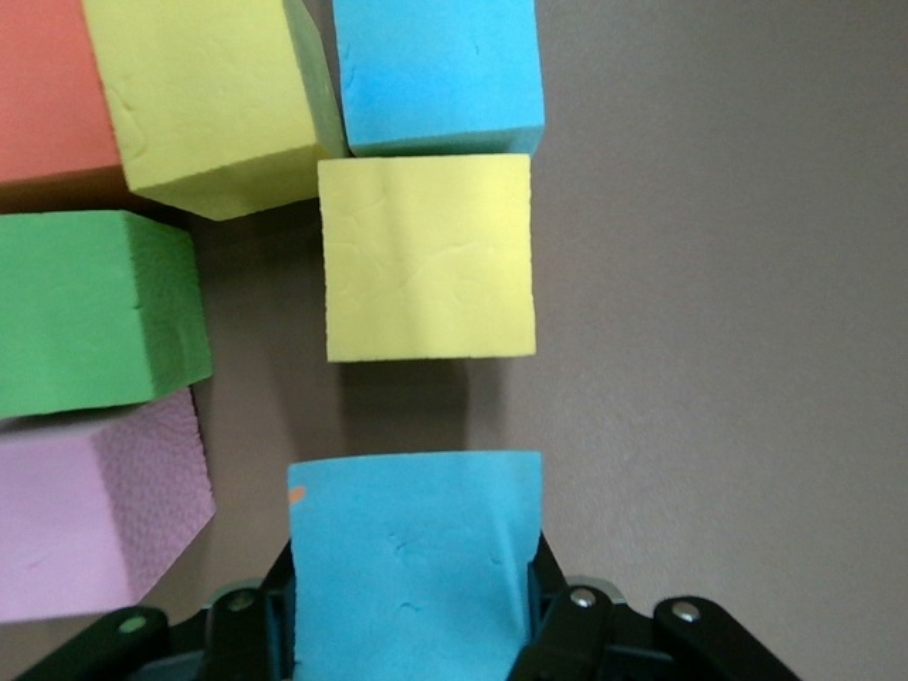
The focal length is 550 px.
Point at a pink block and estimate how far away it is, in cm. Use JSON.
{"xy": [105, 490], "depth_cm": 16.5}
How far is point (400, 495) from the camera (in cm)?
12.8
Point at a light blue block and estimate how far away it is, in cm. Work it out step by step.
Location: (414, 545)
Edges: (296, 570), (527, 565)
Apparent size = sqrt((527 - 296)**2 + (570 - 565)**2) = 231 px
True size ~ 5.3 cm
Depth = focal length * true size / apparent size = 550 * 5.3 / 231 = 12.6 cm
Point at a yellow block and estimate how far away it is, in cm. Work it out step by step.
Location: (427, 234)
Edges: (325, 260), (529, 254)
Apparent size = sqrt((529 - 325)**2 + (260 - 254)**2) = 204 px
True size ~ 6.0 cm
Depth = focal length * true size / apparent size = 550 * 6.0 / 204 = 16.2 cm
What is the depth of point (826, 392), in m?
0.223
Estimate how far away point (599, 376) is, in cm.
22.4
